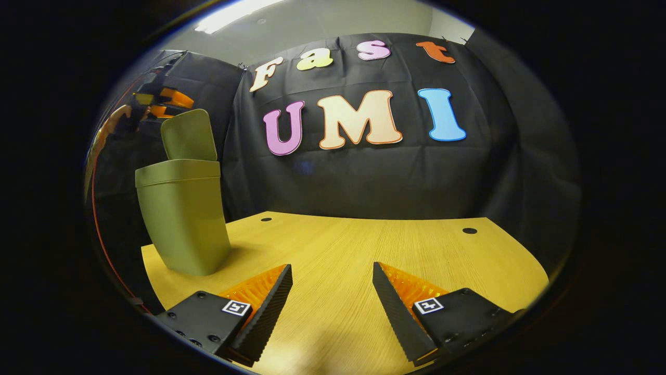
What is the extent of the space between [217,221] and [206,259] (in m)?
0.13

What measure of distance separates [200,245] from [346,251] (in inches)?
14.94

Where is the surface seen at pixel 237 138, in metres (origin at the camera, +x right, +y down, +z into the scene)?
(-0.756, -0.473, 1.040)

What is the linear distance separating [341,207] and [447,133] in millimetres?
619

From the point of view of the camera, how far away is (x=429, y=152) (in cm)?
56.1

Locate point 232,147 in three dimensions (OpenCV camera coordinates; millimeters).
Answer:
(-821, -414, 1080)

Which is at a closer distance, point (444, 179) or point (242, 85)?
point (444, 179)

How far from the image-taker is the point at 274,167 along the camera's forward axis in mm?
913

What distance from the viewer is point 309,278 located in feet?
0.98

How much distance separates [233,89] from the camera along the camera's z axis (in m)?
0.93

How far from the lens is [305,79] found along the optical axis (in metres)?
0.72

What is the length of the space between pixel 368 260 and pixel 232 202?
1.26 meters

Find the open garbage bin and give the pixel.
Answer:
[181, 219]

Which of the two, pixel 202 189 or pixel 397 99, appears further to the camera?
pixel 397 99

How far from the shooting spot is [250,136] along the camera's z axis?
0.97 m

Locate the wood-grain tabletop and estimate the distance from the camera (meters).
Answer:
[364,249], 0.429 meters

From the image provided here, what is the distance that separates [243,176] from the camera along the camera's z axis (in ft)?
3.50

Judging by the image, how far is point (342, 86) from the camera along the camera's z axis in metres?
0.65
